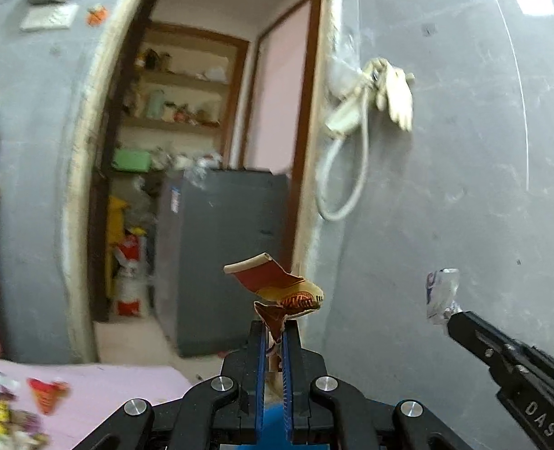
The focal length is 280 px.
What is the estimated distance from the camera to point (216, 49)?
1.90 meters

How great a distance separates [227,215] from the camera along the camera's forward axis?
3.781 ft

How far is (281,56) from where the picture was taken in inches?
60.47

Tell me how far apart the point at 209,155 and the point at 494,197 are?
1828mm

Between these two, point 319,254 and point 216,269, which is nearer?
point 319,254

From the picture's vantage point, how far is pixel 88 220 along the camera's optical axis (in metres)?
0.64

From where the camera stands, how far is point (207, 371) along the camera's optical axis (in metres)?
1.05

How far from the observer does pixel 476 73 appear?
0.52 meters

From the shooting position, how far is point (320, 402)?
0.220 ft

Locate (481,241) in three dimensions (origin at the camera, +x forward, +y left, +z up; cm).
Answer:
(52.0, -47.6, -2.3)

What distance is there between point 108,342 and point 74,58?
4.013ft

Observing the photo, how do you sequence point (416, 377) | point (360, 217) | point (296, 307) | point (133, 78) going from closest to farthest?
point (296, 307) → point (416, 377) → point (360, 217) → point (133, 78)

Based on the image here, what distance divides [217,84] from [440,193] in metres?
1.84

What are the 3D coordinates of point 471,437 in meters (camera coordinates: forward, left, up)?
(0.403, -0.493, -0.499)

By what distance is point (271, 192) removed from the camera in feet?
4.12

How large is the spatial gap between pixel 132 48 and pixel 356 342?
6.081ft

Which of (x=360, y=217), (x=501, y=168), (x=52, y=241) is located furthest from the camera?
(x=360, y=217)

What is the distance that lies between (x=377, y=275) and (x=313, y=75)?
73.3cm

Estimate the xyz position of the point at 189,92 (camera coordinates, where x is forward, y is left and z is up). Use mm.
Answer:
(1895, 651, 1029)

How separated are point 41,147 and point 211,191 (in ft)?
2.27

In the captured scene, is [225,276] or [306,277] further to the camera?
[225,276]

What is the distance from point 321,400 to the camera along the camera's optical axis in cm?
6.7

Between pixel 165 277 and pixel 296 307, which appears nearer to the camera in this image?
pixel 296 307
